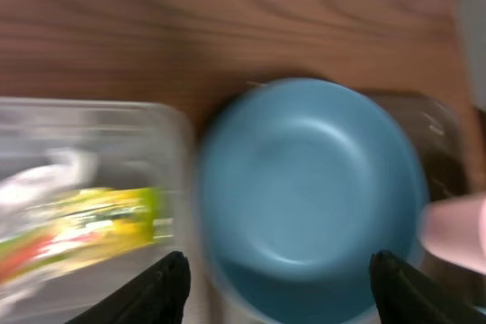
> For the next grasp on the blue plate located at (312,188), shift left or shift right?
right
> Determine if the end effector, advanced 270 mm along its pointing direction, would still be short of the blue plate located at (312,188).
no
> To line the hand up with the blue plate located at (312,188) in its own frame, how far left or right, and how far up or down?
right: 35 mm, then down: 77 mm
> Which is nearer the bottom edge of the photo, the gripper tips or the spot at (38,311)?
the spot at (38,311)
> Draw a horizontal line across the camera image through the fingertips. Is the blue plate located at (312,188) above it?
yes
